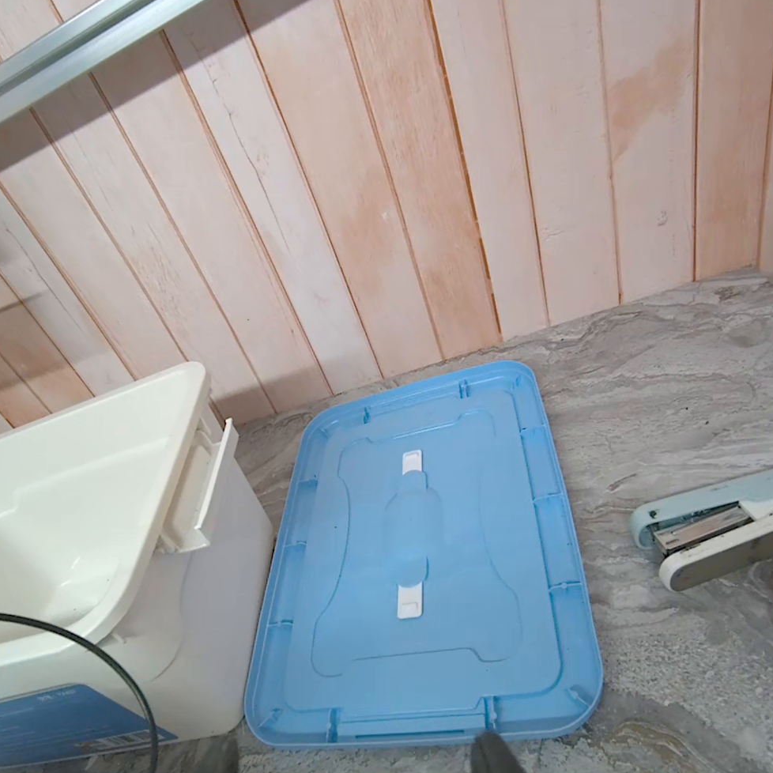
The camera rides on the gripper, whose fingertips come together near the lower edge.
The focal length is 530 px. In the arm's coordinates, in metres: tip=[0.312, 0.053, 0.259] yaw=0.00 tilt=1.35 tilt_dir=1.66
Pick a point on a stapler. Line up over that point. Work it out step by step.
Stapler: at (740, 522)
Spot straight below the gripper: below the picture
Error right in the picture ≈ 0.171 m
Error up in the picture ≈ 0.183 m
Picture right, in the arm's axes = (cos(yaw), sin(yaw)) = (cos(0.00), sin(0.00)) = (1.000, 0.000)
Picture up, in the arm's axes = (-sin(yaw), cos(yaw)) = (0.000, 1.000)
Move = error right × picture right + error up × picture up = 0.171 × (1.000, 0.000) + 0.183 × (0.000, 1.000) = (0.171, 0.183) m
Target = tip + move = (0.312, 0.053) + (0.171, 0.183) = (0.483, 0.236) m
Distance to move = √(0.171² + 0.183²) = 0.250 m
Lined up before moving (within 0.02 m)? 0.250 ≥ 0.02, so no
